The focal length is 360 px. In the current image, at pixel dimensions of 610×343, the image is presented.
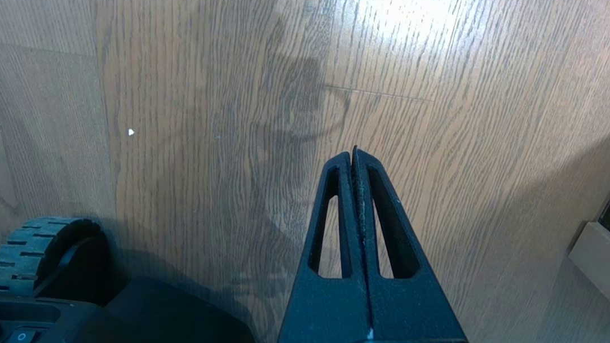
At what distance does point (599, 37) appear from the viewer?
37.2 cm

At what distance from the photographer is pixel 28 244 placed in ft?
1.321

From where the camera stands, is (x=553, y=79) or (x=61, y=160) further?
(x=61, y=160)

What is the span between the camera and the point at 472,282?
51.3cm

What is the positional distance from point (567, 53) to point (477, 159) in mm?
147

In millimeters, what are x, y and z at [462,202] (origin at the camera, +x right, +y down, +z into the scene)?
(204, 40, 462)

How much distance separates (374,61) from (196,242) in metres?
0.334

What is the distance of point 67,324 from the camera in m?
0.309

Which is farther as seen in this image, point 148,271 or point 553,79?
point 148,271

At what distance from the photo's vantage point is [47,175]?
0.478 metres

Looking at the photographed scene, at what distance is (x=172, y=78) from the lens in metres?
0.418

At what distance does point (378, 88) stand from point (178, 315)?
1.153 ft

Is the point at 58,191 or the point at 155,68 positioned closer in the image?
the point at 155,68

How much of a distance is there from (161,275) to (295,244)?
0.204m

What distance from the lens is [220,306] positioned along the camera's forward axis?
553 mm

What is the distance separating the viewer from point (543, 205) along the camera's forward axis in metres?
0.456

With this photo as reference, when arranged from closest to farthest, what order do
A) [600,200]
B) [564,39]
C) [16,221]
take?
[564,39] < [600,200] < [16,221]

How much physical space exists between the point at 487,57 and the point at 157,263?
50.5 centimetres

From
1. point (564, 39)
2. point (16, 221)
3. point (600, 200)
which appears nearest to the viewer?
point (564, 39)

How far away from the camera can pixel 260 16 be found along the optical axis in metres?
0.386

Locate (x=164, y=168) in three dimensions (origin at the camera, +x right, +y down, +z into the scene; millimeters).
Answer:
(-176, -4, 464)

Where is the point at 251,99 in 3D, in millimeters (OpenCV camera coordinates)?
(-62, -83, 423)

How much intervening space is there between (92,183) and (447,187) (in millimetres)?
457
